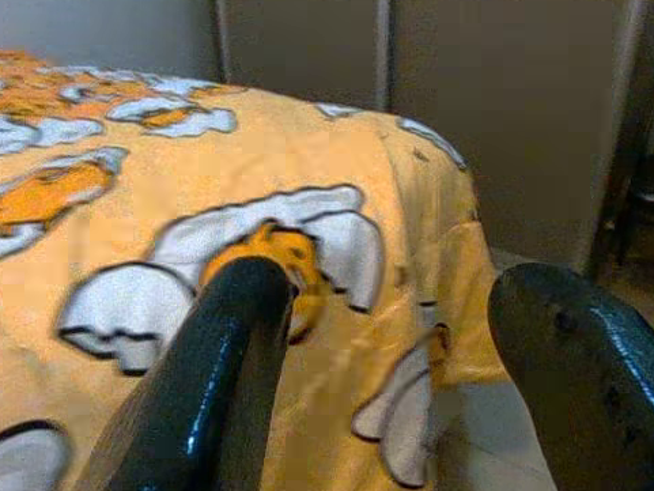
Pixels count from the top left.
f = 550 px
Out of the spot at pixel (464, 302) and the spot at pixel (324, 230), closest to the camera is the spot at pixel (324, 230).
The spot at pixel (200, 252) is at a depth of 48.9 centimetres.
The spot at pixel (293, 185) and the spot at pixel (450, 314) sit about 32.4 centimetres from each other.
The estimated depth of the spot at pixel (204, 138) from the camera is 69.8 centimetres.
From the viewpoint of this photo, the spot at pixel (450, 314) is 77.4 centimetres away.
Between the spot at pixel (200, 252) and the spot at pixel (324, 230), the distance is 12.8 centimetres.
